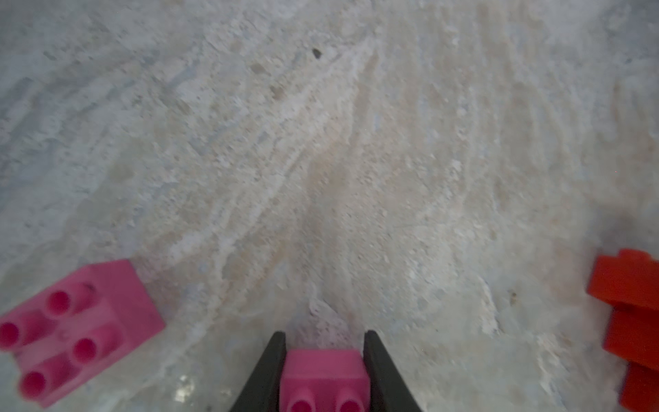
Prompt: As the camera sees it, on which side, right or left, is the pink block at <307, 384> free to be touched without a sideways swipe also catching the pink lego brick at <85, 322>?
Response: Right.

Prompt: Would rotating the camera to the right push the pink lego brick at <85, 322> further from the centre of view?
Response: Yes.

